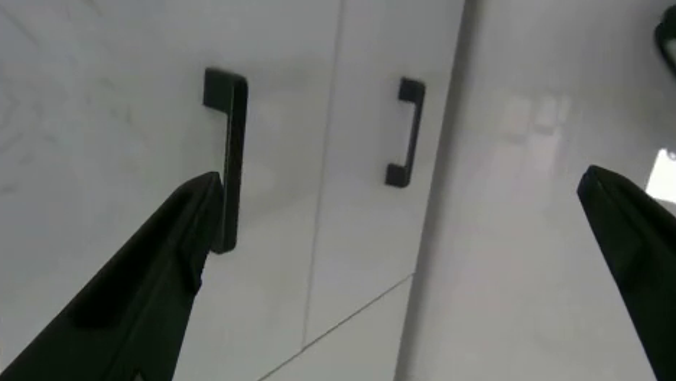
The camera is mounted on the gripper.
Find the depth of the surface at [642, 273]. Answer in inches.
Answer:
3.8
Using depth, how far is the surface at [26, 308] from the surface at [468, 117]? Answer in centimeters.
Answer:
40.4
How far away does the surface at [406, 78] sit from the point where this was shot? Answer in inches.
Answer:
14.8
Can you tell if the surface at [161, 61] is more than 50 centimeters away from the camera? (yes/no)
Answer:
no
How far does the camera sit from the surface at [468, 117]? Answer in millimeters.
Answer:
485
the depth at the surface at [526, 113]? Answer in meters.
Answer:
0.568
